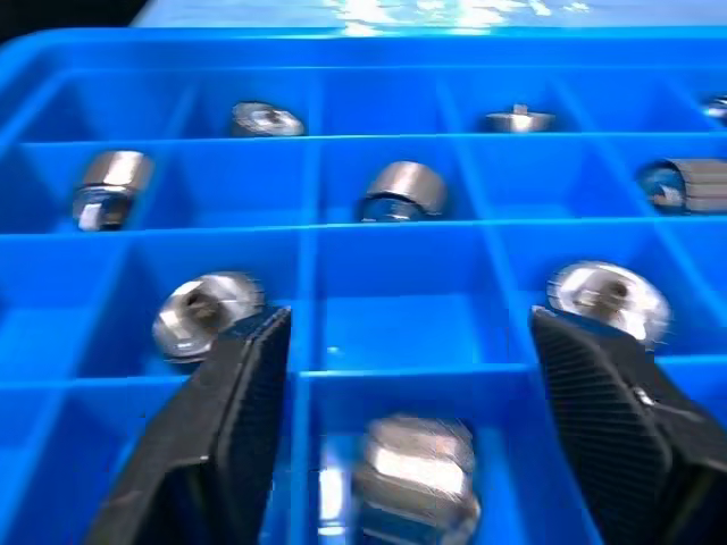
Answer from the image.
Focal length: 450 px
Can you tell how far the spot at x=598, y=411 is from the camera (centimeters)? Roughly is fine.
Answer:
7 centimetres.
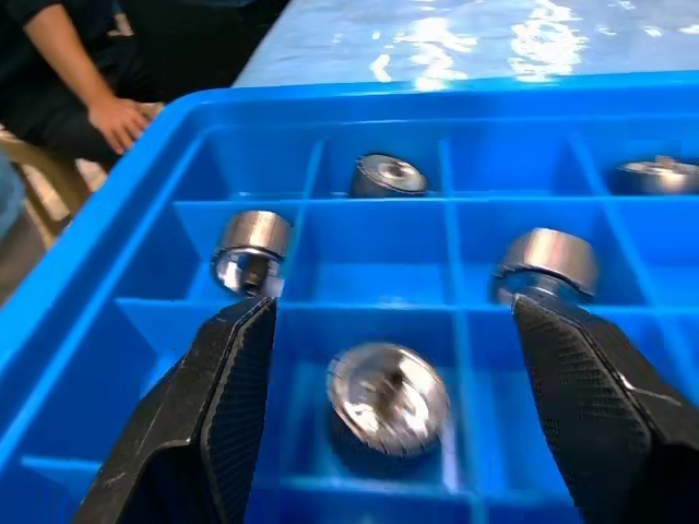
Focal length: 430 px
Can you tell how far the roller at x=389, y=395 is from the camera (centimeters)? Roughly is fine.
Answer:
12 centimetres.
